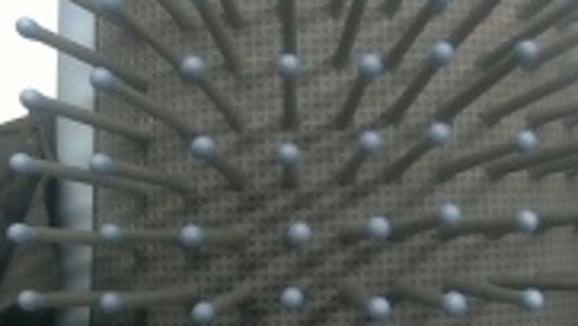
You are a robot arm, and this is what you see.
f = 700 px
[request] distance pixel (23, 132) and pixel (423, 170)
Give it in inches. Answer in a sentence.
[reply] A string stretched from pixel (23, 132) to pixel (423, 170) would measure 2.1 inches.
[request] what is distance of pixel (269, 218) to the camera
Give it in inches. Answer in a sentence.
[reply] Measured from the camera, pixel (269, 218) is 3.5 inches away.
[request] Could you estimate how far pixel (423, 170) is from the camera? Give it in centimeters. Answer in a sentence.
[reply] Pixel (423, 170) lies at roughly 9.1 centimeters from the camera.
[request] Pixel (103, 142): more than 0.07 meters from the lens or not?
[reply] yep
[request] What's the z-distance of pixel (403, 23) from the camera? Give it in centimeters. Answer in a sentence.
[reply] Measured from the camera, pixel (403, 23) is 9.2 centimeters away.
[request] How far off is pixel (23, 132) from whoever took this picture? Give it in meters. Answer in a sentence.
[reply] From where the picture was taken, pixel (23, 132) is about 0.093 meters away.
